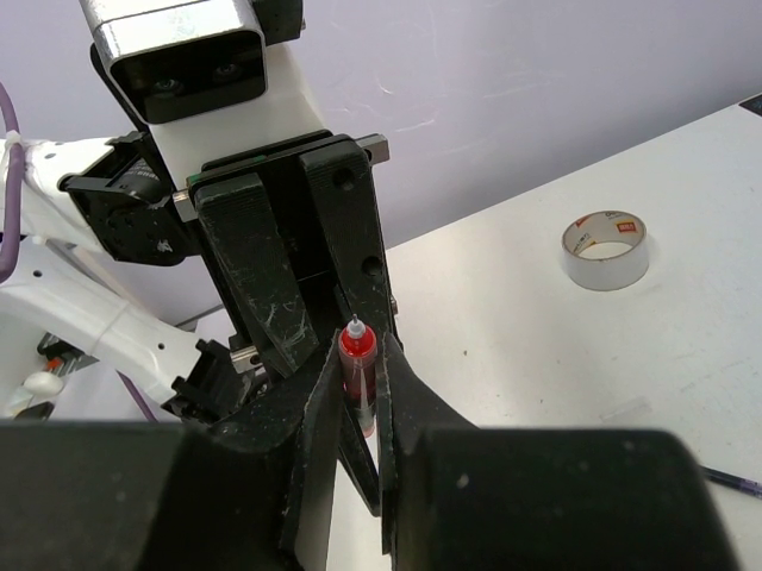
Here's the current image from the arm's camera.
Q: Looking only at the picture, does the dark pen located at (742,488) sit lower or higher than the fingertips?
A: Lower.
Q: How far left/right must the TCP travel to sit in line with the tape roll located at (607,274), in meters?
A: 0.241 m to the right.
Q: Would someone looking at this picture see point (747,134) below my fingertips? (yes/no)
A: No.
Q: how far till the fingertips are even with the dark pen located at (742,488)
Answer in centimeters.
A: 2.0 cm.
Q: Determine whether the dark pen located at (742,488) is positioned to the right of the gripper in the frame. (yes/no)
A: Yes.
